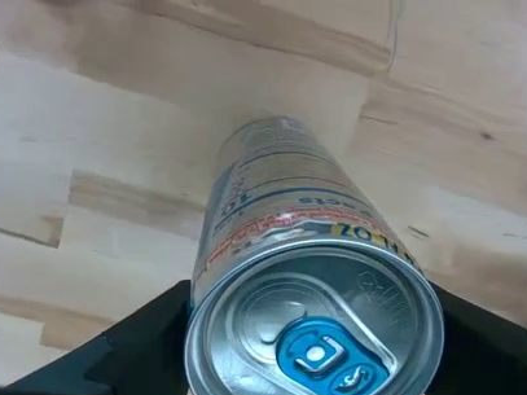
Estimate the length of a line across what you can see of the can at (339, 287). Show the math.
True span ~ 5.0 cm
Endpoints: (195, 271), (437, 299)
Span in pixels = sqrt((437 - 195)**2 + (299 - 271)**2) = 244 px
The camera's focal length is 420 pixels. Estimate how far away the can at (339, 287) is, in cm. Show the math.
Depth = focal length * true span / span in pixels = 420 * 5.0 / 244 = 8.6 cm
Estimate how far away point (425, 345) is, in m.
0.089
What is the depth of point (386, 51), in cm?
20.6
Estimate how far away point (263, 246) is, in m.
0.079
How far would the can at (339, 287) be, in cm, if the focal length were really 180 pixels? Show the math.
Depth = focal length * true span / span in pixels = 180 * 5.0 / 244 = 3.7 cm
